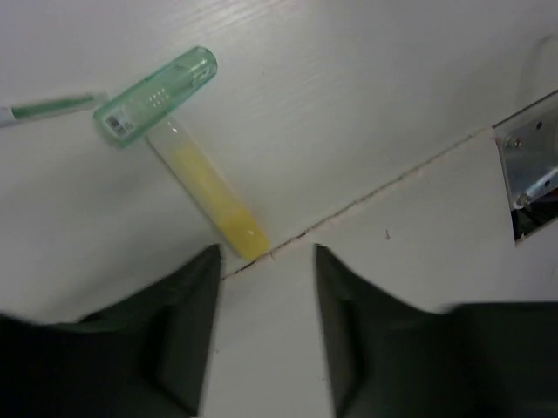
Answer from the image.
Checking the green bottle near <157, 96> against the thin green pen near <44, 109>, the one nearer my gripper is the green bottle.
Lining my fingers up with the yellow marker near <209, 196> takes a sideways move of 0.05 meters to the left.
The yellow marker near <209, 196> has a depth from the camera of 0.25 meters.
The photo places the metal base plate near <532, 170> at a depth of 0.32 meters.
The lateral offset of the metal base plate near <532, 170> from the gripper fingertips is 0.24 meters to the right.
